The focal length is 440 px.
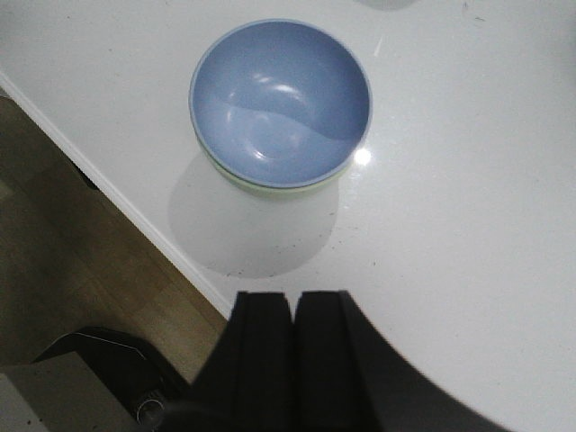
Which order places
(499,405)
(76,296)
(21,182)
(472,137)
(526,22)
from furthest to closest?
1. (21,182)
2. (76,296)
3. (526,22)
4. (472,137)
5. (499,405)

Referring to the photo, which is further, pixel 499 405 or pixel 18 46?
pixel 18 46

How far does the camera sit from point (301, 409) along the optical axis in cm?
8.0

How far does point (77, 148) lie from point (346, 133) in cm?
23.1

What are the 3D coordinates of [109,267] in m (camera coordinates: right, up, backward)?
(-0.404, -0.143, -1.024)

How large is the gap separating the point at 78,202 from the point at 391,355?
1130 millimetres

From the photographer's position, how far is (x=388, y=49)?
0.450 metres

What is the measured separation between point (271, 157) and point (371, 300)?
14.1cm

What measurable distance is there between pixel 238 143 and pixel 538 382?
11.35 inches

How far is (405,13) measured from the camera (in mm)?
472

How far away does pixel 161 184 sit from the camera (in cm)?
37.5

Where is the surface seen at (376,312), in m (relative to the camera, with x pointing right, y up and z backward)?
(0.070, -0.082, -0.339)

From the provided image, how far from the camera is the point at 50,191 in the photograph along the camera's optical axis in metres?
1.095

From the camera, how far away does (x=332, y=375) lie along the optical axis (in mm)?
85

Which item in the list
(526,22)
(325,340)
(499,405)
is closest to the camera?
(325,340)

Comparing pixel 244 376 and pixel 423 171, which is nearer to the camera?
pixel 244 376

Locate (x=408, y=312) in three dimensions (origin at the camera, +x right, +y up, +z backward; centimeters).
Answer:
(9.4, -8.2, -34.0)

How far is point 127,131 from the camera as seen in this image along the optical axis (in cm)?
39.5

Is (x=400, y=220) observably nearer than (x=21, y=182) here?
Yes

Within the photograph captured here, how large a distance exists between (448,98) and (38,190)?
1014 millimetres

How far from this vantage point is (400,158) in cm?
39.7

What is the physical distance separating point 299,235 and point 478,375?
0.166m

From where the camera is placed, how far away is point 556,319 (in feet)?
1.124
